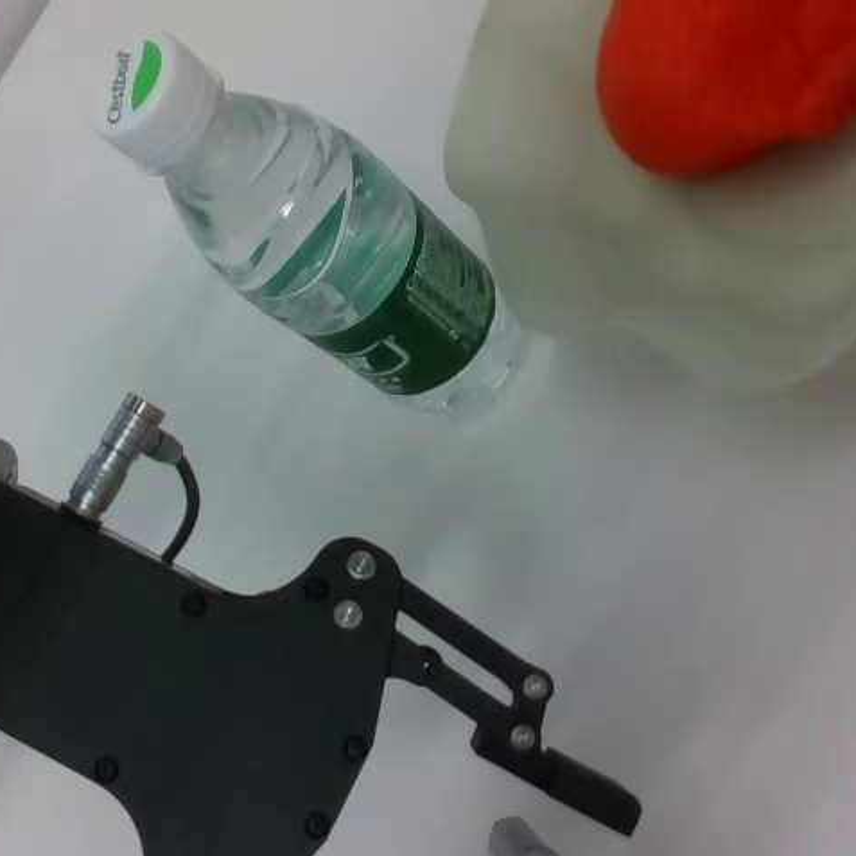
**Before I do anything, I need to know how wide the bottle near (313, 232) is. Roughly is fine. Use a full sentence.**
The bottle near (313, 232) is roughly 6 cm across.

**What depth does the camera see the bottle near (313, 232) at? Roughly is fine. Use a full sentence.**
The camera is separated from the bottle near (313, 232) by 31 cm.

